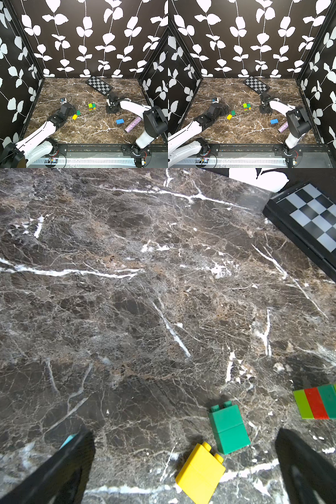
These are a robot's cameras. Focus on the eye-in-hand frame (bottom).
**the yellow brick at (200, 473) relative to the jaws, all three axes please**
Right by 1.7 cm; down by 10.7 cm; forward by 4.0 cm

**whats the distance to the dark green brick at (229, 428) from the gripper fingers**
Around 12.4 cm

